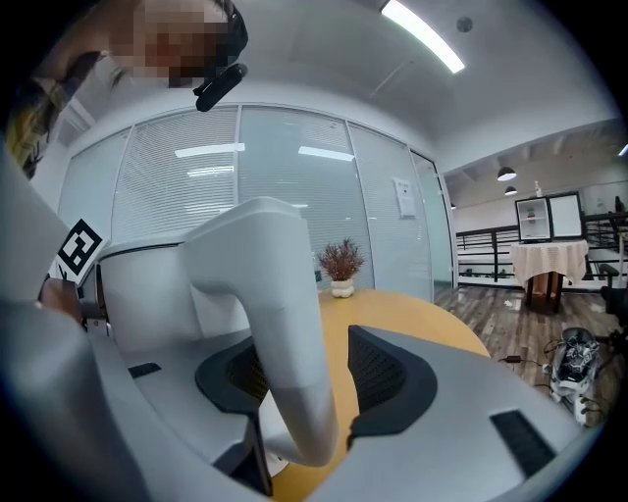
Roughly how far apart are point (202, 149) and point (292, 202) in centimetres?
82.4

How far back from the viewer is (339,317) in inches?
18.74

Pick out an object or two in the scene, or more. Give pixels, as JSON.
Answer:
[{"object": "kettle handle", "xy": [280, 323]}]

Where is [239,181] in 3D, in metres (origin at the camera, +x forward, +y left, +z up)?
(0.923, 0.538, 0.495)

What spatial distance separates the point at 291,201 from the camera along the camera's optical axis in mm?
1057

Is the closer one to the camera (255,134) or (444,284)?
(255,134)

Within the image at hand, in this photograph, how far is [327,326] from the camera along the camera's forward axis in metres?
0.425

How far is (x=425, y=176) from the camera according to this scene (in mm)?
1847

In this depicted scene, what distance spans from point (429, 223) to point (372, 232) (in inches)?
45.99

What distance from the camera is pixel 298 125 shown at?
1101 mm

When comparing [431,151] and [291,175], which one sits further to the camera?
[431,151]

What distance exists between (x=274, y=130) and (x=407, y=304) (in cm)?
149.5

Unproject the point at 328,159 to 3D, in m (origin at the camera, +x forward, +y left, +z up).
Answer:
(1.187, -0.108, 0.822)

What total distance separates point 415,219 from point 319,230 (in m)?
1.309

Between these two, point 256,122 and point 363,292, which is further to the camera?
point 256,122

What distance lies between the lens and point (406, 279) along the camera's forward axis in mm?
1489

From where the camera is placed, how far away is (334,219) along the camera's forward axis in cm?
117.7

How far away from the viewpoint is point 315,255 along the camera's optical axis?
3.624 ft
